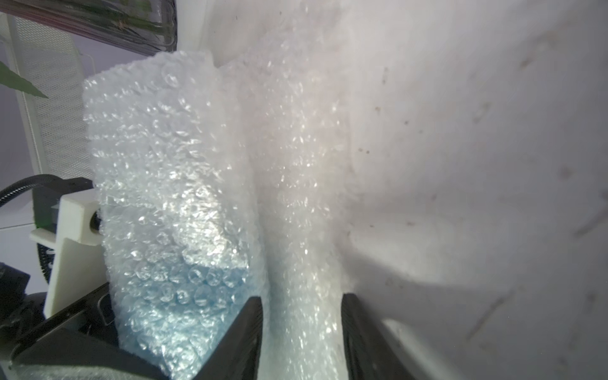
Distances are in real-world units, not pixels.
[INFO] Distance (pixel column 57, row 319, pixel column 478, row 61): 0.26m
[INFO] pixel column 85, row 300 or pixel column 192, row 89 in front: Pixel column 192, row 89
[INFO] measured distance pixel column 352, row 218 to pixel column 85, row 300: 0.21m
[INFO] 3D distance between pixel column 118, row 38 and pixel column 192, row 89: 0.31m
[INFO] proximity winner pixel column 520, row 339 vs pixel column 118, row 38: Pixel column 520, row 339
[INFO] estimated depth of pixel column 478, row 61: 0.05m
